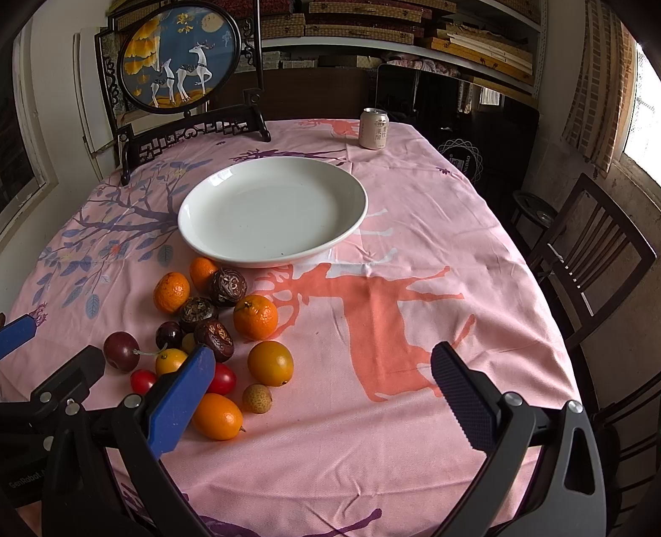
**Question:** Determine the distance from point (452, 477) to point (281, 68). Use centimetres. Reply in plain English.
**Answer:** The actual distance between point (452, 477) and point (281, 68) is close to 151.9 cm.

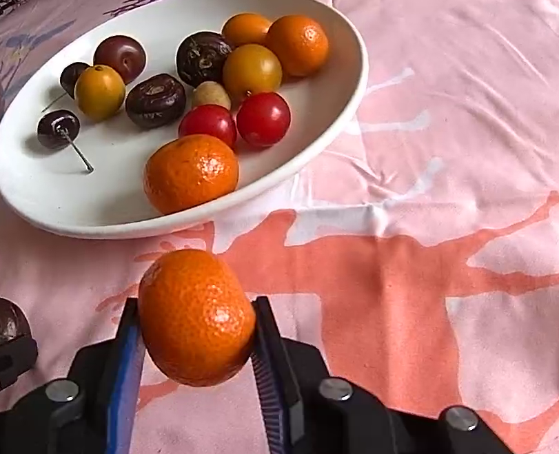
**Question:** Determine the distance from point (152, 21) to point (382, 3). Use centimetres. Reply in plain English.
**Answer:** The actual distance between point (152, 21) and point (382, 3) is close to 20.1 cm.

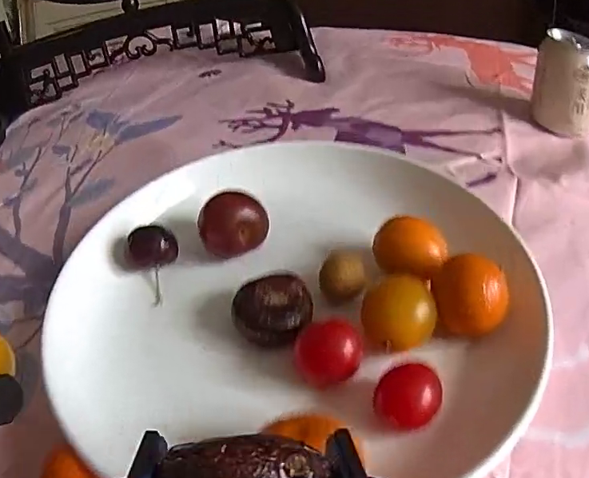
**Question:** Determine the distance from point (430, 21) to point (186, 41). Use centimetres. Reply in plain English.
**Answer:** The actual distance between point (430, 21) and point (186, 41) is close to 73.6 cm.

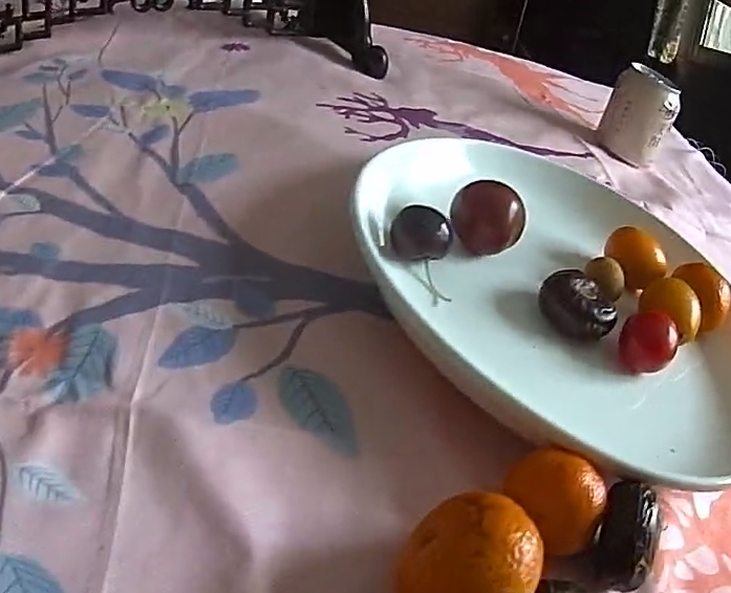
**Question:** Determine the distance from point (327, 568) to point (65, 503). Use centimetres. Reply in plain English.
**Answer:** The actual distance between point (327, 568) and point (65, 503) is close to 8.6 cm.

